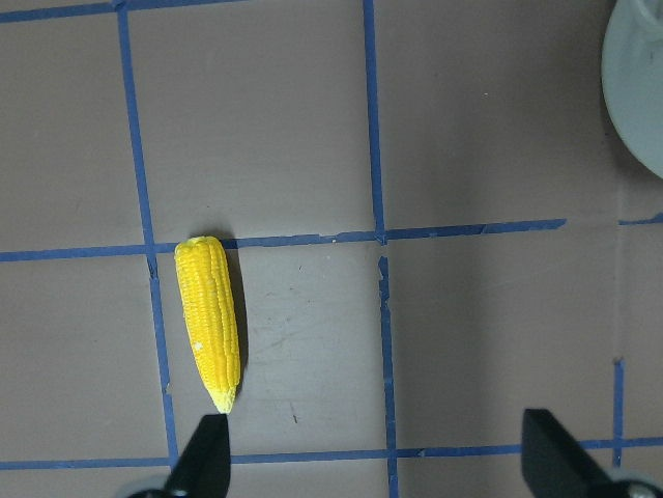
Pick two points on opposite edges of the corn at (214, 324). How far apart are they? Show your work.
Actual size ≈ 4.7 cm
Opposite edges: (188, 329), (236, 321)
Size in pixels = √((236 − 188)² + (329 − 321)²) = 49 px
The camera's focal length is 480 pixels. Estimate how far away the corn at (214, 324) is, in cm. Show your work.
Distance from the camera = focal length × actual size ÷ size in pixels = 480 × 4.7 ÷ 49 = 46.0 cm
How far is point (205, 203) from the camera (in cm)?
50.0
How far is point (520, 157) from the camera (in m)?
0.478
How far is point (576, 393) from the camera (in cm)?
51.2
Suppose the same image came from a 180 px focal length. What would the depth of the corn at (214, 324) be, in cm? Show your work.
Distance from the camera = focal length × actual size ÷ size in pixels = 180 × 4.7 ÷ 49 = 17.3 cm
